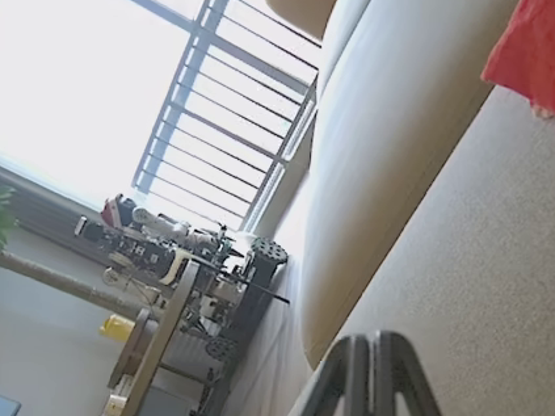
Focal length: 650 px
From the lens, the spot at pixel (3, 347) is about 3167 mm away.
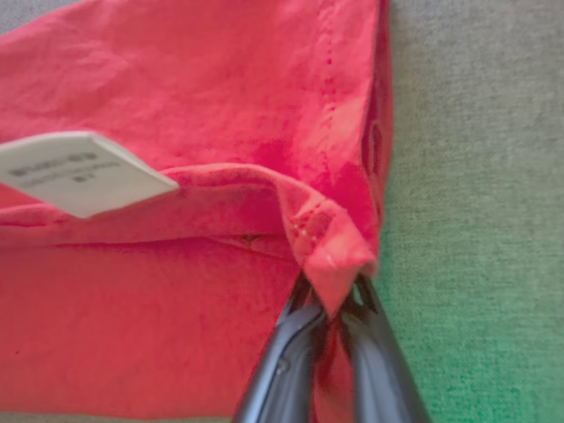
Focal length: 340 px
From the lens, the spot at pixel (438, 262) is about 93 mm away.
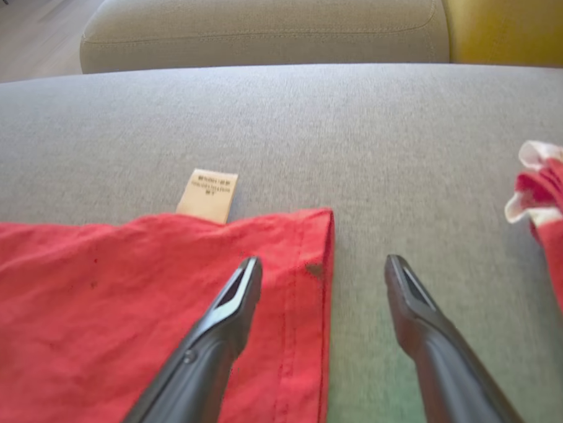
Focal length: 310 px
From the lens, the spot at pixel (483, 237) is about 151 mm away.
